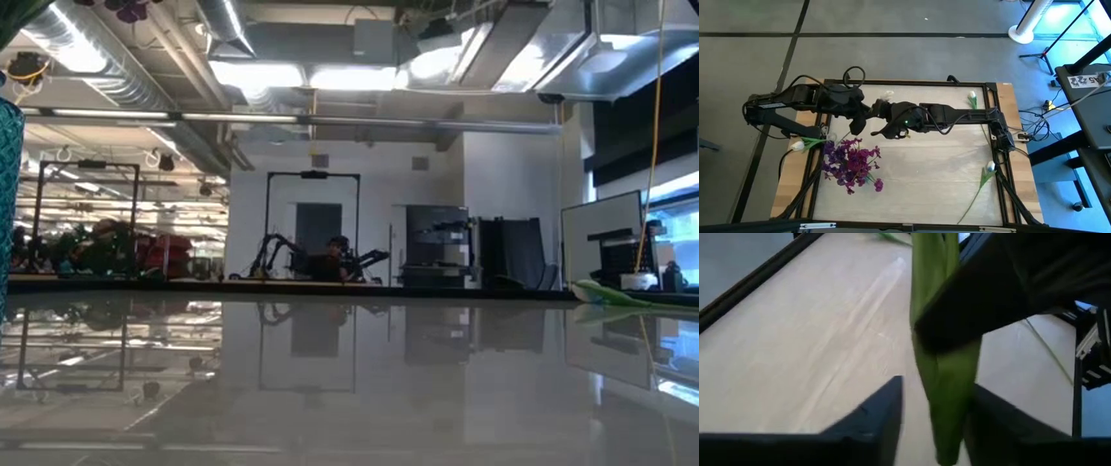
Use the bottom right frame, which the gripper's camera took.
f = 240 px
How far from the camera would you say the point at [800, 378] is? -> roughly 430 millimetres
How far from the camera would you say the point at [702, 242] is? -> roughly 1547 millimetres
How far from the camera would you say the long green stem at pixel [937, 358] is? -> roughly 92 millimetres
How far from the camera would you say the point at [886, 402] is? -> roughly 78 millimetres
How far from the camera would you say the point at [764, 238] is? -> roughly 1698 millimetres
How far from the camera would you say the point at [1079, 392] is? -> roughly 572 millimetres
